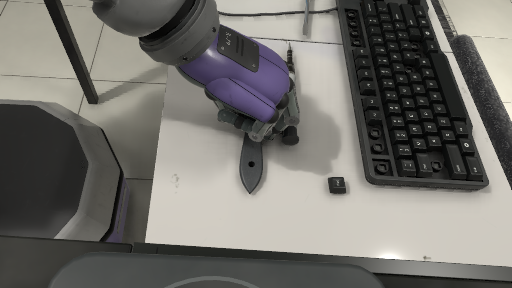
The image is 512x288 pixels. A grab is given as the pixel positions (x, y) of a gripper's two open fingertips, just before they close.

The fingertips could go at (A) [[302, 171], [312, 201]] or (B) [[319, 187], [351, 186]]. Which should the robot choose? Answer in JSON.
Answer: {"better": "B", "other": "misses"}

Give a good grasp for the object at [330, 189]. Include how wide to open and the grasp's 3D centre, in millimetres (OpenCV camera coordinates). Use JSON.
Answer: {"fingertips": [[318, 186], [353, 186]], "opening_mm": 38, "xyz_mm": [85, 46, 391]}

